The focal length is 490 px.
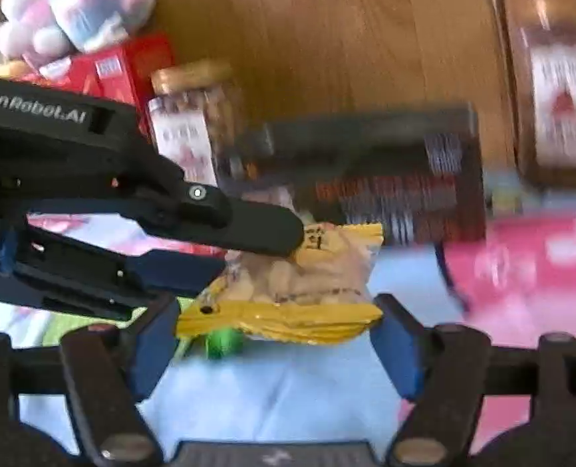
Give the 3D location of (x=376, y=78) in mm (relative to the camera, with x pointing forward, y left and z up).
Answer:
(528, -100, 173)

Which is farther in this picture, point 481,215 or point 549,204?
point 549,204

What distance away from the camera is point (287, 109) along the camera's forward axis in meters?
0.580

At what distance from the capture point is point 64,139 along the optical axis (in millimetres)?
119

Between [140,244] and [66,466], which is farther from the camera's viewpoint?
[140,244]

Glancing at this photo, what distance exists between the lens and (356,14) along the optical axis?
1.636ft

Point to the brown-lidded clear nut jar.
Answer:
[565, 101]

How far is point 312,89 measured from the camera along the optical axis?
558 mm

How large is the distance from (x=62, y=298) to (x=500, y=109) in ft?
1.559

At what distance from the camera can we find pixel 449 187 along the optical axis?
1.044 feet

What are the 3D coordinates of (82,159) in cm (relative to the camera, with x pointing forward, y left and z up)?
(12.6, 5.6, 2.0)

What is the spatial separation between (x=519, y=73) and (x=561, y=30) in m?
0.059

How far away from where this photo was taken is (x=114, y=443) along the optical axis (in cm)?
5.9

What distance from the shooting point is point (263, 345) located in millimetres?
282

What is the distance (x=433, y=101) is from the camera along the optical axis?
20.37 inches

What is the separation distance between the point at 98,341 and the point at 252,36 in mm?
528

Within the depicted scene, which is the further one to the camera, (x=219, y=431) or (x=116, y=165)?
(x=219, y=431)

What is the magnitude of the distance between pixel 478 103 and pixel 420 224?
24.4 centimetres
